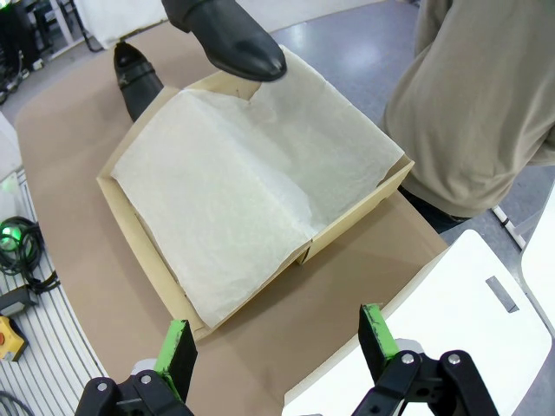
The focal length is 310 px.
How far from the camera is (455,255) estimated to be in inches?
14.17

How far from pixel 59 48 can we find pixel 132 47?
2559 millimetres

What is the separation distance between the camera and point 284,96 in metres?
0.580

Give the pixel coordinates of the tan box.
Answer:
(357, 216)

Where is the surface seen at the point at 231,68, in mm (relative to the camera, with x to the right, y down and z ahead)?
(-57, -179, 351)

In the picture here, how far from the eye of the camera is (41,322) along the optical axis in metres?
0.534

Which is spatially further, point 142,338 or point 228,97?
point 228,97

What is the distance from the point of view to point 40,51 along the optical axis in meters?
2.032

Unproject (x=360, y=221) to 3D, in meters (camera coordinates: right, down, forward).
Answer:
(0.141, 0.012, 0.525)

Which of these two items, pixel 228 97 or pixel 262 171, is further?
pixel 228 97

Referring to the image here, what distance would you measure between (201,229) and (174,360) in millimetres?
351

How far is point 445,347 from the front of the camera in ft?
1.230

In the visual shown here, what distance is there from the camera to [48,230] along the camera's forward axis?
489mm

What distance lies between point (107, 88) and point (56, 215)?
0.335 m

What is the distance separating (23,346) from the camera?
49.5 centimetres

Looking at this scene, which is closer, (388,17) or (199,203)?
(199,203)

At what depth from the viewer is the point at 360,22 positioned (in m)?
2.364

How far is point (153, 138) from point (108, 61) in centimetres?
42.1
